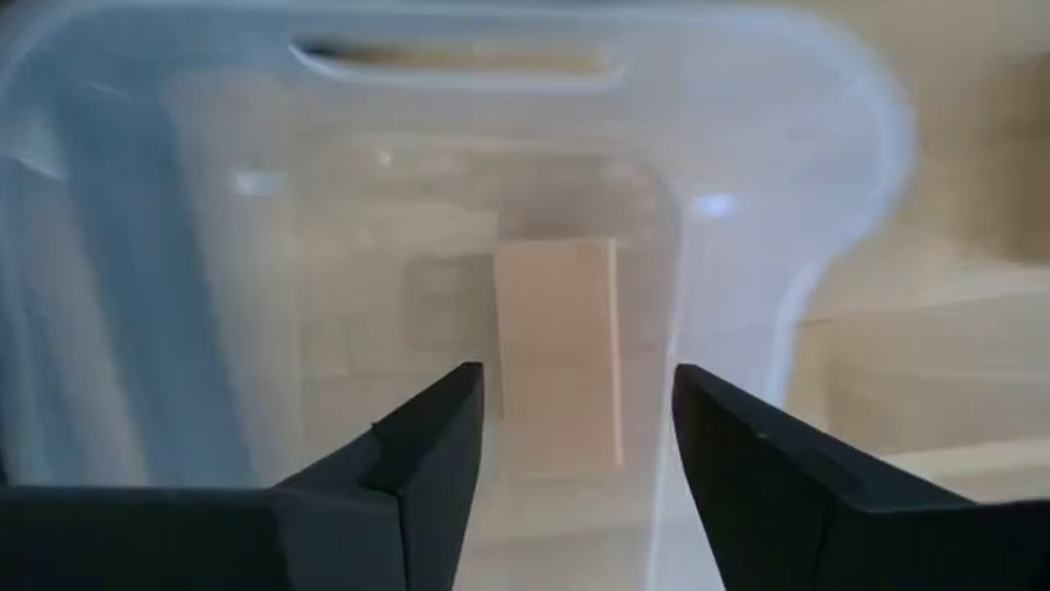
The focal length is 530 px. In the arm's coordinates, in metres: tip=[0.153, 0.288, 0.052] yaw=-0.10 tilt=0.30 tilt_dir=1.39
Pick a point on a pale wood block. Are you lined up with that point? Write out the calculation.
Pale wood block: pixel (558, 355)
Spot straight below the gripper: (562, 360)
Error right in the image ≈ -0.001 m
Error up in the image ≈ 0.001 m
Image right, in the arm's axes = (cos(yaw), sin(yaw)) = (cos(-0.10), sin(-0.10)) = (0.995, -0.100)
Image up, in the arm's axes = (-sin(yaw), cos(yaw)) = (0.100, 0.995)
Move = error right * image right + error up * image up = -0.001 * (0.995, -0.100) + 0.001 * (0.100, 0.995) = (-0.001, 0.001) m
Goal = tip + move = (0.153, 0.288) + (-0.001, 0.001) = (0.152, 0.289) m
Distance to move = sqrt((-0.001)^2 + 0.001^2) = 0.001 m
Lined up (within 0.02 m)? 0.001 < 0.02, so yes
